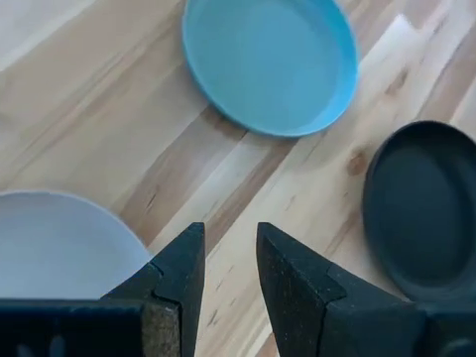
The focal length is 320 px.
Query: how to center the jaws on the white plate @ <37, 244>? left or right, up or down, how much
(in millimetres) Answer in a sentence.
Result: I'd say 137 millimeters to the left and 71 millimeters down.
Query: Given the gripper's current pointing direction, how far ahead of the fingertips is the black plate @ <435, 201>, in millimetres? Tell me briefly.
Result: Estimated 231 millimeters.
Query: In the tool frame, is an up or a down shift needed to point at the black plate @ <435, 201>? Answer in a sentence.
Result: In the end effector's frame, the vertical direction toward the black plate @ <435, 201> is down.
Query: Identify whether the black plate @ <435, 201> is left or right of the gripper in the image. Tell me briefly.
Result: Easy: right.
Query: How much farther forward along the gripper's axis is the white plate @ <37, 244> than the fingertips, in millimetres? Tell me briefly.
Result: Still 113 millimeters.
